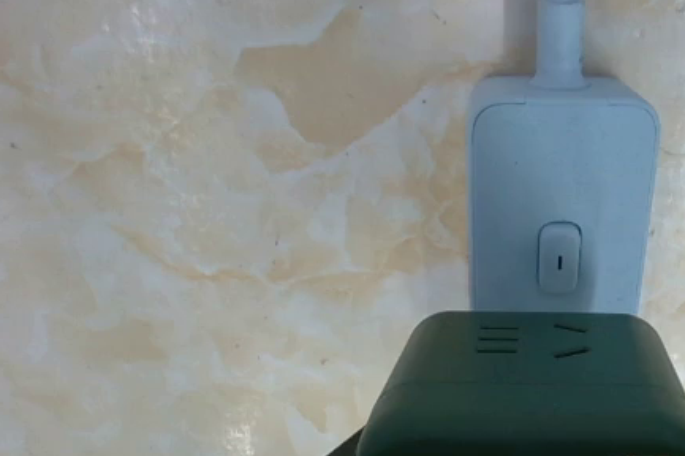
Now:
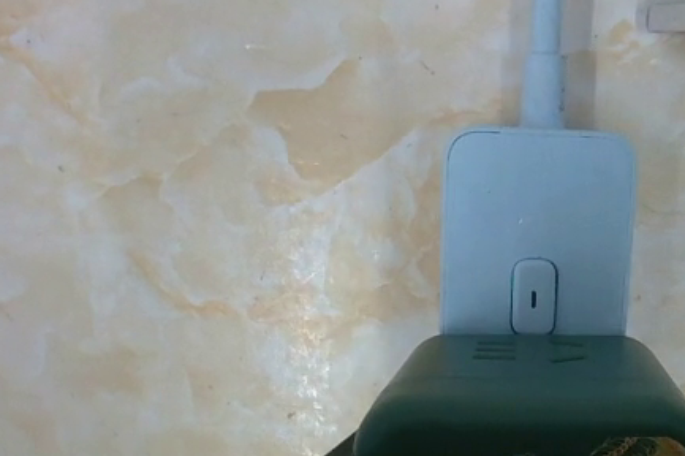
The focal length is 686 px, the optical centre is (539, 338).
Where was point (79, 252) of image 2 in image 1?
[62, 233]
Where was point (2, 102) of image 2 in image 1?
out of view
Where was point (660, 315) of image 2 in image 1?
[671, 246]
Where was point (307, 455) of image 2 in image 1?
[344, 391]
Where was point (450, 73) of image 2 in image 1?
[463, 22]
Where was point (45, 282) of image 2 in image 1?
[27, 266]
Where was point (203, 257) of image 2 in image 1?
[208, 228]
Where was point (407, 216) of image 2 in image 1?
[426, 173]
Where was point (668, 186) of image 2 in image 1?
out of view
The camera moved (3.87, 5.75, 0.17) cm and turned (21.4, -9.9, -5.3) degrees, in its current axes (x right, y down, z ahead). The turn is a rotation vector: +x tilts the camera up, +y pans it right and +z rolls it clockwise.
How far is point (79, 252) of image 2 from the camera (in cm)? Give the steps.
Same point in image 1: (62, 233)
Lens distortion: too large to triangulate
Depth by eye ≈ 19.4 cm
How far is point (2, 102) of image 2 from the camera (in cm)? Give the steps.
Same point in image 1: out of view, so can't triangulate
Depth by eye ≈ 18.6 cm
